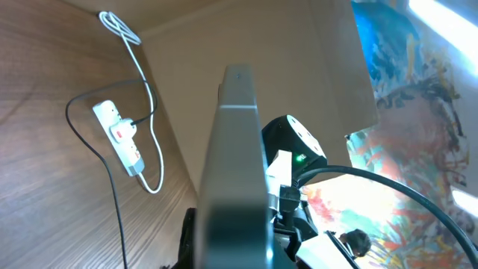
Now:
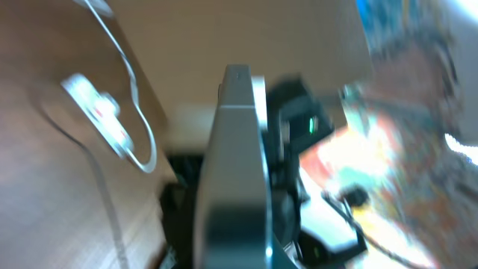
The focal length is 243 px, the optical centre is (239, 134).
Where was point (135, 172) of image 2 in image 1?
[142, 193]
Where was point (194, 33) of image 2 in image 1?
[213, 70]
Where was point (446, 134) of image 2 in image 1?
[452, 187]
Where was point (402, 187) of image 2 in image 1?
[407, 239]
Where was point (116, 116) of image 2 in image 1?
[133, 138]
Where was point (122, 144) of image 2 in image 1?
[135, 166]
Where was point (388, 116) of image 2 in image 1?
[392, 163]
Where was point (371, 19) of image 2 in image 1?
[378, 70]
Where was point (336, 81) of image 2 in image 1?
[342, 125]
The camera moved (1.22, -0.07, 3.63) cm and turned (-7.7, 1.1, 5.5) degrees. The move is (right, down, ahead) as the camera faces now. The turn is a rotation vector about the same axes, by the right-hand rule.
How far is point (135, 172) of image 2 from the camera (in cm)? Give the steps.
In image 1: (142, 193)
Lens distortion: small
With the camera's turn undone = (142, 193) rotated by (7.7, -1.1, -5.5) degrees = (144, 169)
Parallax in x = 144 - 135 = 9 px, too small to triangulate
Depth ≈ 65.3 cm
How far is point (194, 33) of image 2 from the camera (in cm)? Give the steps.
In image 1: (213, 70)
Lens distortion: small
With the camera's turn undone = (213, 70) rotated by (7.7, -1.1, -5.5) degrees = (199, 37)
Parallax in x = 199 - 194 = 5 px, too small to triangulate
Depth ≈ 85.0 cm
